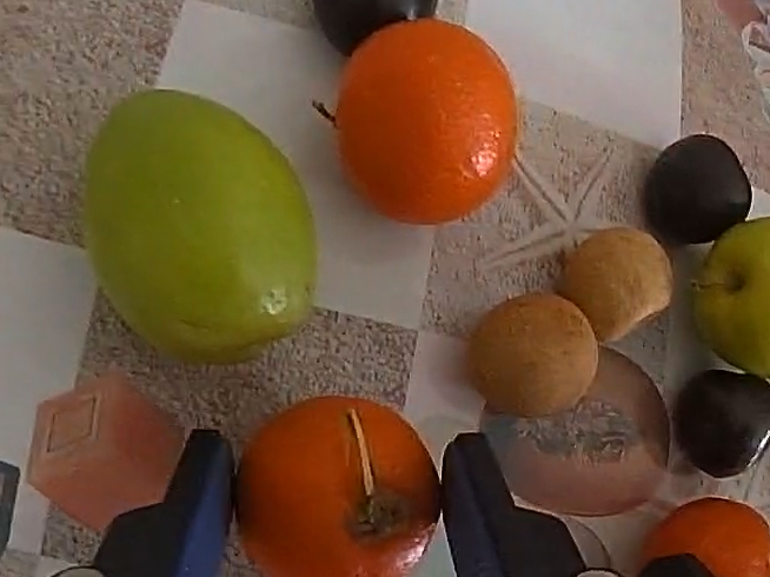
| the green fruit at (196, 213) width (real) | 1.5in |
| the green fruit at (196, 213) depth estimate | 4.4in |
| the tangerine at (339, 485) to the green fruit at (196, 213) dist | 1.9in |
